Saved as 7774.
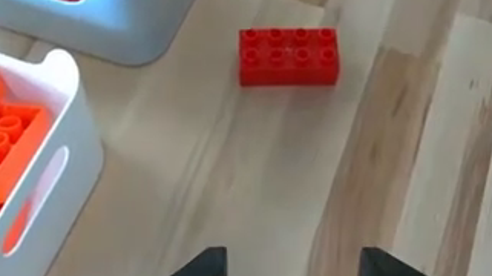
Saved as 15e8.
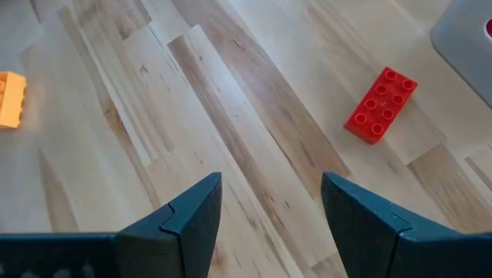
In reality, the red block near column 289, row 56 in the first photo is 4 centimeters wide.
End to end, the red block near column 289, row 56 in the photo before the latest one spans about 6 centimeters.
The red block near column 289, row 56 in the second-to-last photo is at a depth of 31 centimeters.
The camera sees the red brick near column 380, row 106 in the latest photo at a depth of 22 centimeters.
